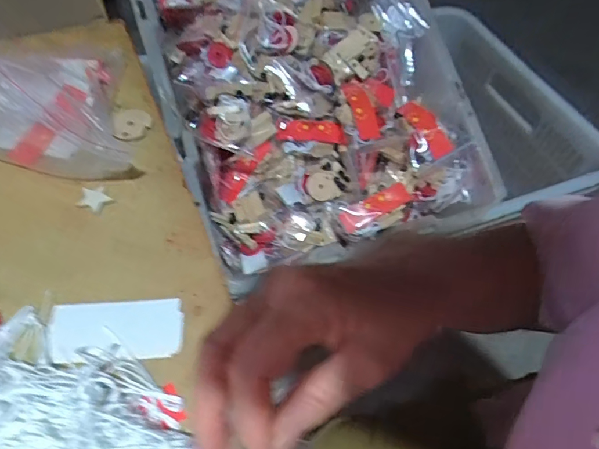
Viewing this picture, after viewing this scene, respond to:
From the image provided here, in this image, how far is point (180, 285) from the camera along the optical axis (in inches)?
13.38

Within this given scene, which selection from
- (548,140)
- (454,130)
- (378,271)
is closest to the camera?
(378,271)

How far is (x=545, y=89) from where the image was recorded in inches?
22.51

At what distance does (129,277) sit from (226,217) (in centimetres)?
17.0

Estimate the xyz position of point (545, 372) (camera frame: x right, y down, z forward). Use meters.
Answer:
(0.161, 0.097, 0.288)

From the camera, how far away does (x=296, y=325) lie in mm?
186

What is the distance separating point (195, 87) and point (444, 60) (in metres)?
0.292

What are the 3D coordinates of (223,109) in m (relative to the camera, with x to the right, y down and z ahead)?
(-0.081, -0.124, 0.472)

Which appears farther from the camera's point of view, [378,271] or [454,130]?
[454,130]

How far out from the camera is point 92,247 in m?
0.357

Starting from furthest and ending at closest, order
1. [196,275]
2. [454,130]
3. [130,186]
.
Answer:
[454,130] → [130,186] → [196,275]

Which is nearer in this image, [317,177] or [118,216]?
[118,216]

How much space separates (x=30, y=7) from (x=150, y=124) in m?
0.300

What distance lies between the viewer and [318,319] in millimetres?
190

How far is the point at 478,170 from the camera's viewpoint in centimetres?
53.2

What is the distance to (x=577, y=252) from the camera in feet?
0.978

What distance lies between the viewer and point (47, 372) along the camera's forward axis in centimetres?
29.2

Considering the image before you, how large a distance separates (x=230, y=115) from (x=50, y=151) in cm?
17.6

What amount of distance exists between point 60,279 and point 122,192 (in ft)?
0.283

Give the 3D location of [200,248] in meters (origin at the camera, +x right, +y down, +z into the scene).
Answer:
(-0.081, 0.020, 0.359)

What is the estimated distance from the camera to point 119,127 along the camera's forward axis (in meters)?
0.418

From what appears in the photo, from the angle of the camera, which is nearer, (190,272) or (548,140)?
(190,272)

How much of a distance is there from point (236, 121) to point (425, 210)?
0.251 metres
